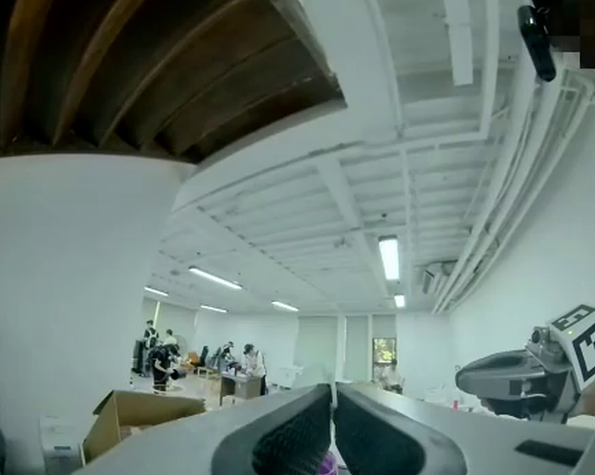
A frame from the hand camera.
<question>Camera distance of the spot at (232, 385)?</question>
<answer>Approximately 3863 mm.</answer>
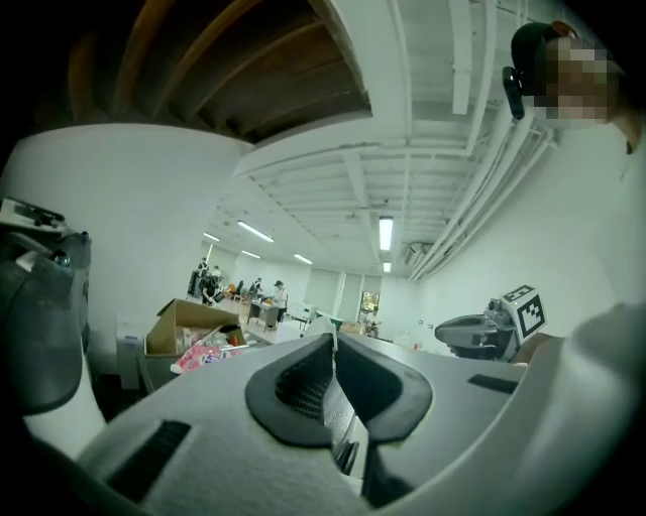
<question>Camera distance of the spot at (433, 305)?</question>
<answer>Approximately 3267 mm.</answer>
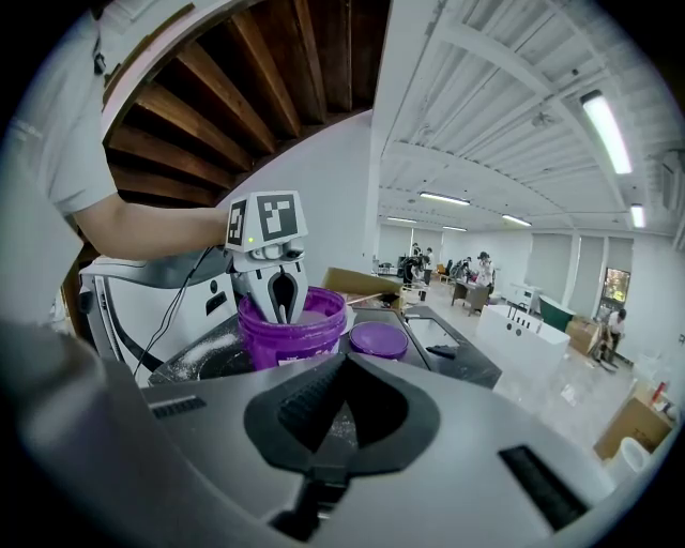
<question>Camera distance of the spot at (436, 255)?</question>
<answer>Approximately 5063 mm.</answer>
